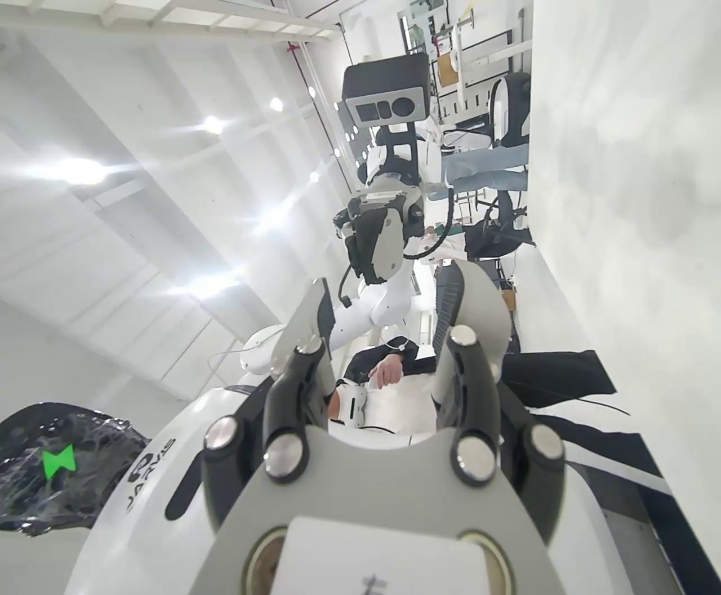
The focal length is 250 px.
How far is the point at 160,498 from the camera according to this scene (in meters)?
0.298

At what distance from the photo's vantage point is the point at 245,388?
0.447 meters

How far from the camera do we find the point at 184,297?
3.788 meters

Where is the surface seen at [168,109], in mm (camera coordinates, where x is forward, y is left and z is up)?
(3505, 2983, 2357)

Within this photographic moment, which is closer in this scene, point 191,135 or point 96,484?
point 96,484

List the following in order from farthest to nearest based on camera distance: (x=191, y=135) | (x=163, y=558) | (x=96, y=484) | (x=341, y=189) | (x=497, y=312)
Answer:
1. (x=341, y=189)
2. (x=191, y=135)
3. (x=96, y=484)
4. (x=163, y=558)
5. (x=497, y=312)

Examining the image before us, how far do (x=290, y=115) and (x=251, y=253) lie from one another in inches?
122.30

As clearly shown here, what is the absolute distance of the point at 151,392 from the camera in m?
3.465

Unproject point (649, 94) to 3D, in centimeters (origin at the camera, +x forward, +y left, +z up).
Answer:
(14.7, -15.7, 10.8)

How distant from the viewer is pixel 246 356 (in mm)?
520

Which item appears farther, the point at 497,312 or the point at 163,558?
the point at 163,558

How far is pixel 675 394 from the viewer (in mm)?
155

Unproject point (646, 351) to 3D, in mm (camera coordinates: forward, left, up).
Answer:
(178, -187, -52)

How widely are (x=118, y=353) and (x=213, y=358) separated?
41.80 inches

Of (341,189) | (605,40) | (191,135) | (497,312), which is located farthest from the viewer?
(341,189)

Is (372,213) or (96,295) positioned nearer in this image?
(372,213)

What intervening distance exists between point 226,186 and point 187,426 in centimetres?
462.0

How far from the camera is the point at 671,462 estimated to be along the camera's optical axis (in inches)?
6.46

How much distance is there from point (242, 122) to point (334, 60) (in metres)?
2.753

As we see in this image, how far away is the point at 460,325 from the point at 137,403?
4.892m

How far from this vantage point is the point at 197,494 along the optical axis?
1.008 ft

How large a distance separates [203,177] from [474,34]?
421.4cm

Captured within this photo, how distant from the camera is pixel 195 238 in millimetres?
3731
